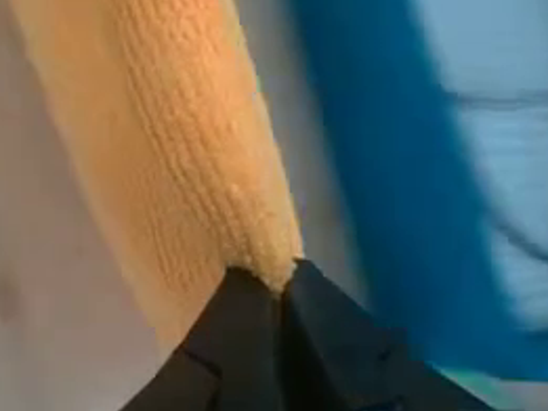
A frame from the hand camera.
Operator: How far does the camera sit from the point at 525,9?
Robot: 32.2 centimeters
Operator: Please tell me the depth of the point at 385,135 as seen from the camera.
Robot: 23.2 centimeters
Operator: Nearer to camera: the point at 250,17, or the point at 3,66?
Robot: the point at 3,66
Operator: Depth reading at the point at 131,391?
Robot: 20.5 centimeters
